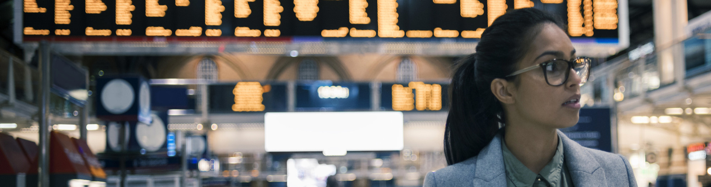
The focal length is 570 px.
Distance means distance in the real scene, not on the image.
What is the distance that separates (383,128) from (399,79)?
1220 centimetres

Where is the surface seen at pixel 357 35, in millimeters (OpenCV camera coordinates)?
(14, -493, 4848)

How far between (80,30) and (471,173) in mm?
4113

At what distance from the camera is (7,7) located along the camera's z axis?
17.4m

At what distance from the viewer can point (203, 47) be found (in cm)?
482

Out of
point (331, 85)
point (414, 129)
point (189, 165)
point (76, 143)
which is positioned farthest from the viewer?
point (414, 129)

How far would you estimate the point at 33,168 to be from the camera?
12.6 feet

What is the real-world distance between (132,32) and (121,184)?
1597 millimetres

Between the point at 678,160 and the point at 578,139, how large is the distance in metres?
11.3

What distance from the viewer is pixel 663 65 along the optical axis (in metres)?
10.5

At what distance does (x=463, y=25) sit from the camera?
494 cm

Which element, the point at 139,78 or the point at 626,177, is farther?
the point at 139,78

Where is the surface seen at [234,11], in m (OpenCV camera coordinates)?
(-1.03, -0.69, 4.80)

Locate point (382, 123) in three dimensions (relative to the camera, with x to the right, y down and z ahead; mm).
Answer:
(552, 607, 11656)

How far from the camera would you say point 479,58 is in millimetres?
1563

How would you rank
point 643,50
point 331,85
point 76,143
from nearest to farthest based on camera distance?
point 76,143 < point 331,85 < point 643,50

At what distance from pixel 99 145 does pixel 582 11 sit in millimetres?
17284

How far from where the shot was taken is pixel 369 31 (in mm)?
4867

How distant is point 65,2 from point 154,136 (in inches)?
91.4

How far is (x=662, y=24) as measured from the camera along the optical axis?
1488cm

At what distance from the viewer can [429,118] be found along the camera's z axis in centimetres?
1434

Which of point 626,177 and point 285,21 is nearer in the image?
point 626,177

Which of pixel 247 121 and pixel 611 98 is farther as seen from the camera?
pixel 247 121
